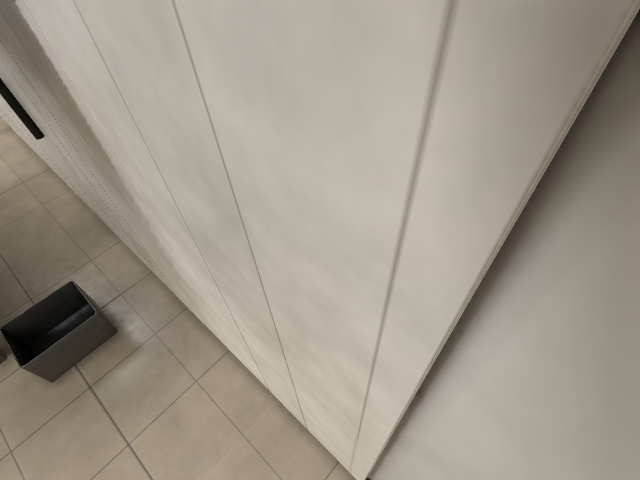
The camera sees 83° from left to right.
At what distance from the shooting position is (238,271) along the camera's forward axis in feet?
1.90

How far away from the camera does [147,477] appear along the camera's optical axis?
4.091ft

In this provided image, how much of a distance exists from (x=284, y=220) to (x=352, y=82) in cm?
17.5

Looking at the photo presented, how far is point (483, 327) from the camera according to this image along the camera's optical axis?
28.3 cm

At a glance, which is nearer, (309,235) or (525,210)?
(525,210)

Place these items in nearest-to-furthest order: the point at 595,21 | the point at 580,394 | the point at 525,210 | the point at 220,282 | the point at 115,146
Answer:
the point at 595,21, the point at 525,210, the point at 580,394, the point at 115,146, the point at 220,282

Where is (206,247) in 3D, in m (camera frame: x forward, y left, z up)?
(0.633, 0.198, -0.013)

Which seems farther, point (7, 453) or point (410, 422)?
point (7, 453)

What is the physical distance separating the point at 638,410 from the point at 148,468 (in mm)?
1477

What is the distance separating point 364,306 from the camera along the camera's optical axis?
0.33 m

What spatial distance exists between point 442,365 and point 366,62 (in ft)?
1.01

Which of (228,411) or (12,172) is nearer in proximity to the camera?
(228,411)

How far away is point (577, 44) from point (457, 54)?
3.9cm

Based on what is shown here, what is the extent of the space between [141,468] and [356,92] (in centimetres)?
152.8

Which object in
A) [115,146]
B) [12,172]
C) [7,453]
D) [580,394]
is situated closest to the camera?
[580,394]

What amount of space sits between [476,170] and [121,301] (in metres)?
1.84

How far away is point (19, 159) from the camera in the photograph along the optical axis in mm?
2378

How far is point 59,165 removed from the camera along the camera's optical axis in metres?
1.72

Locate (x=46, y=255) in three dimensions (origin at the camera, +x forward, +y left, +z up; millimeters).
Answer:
(1870, 1408, -80)

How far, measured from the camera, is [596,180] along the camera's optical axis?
161mm

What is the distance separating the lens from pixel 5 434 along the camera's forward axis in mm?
1349

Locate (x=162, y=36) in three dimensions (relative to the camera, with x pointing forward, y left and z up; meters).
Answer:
(0.284, 0.123, 0.159)

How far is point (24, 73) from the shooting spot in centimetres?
82.4
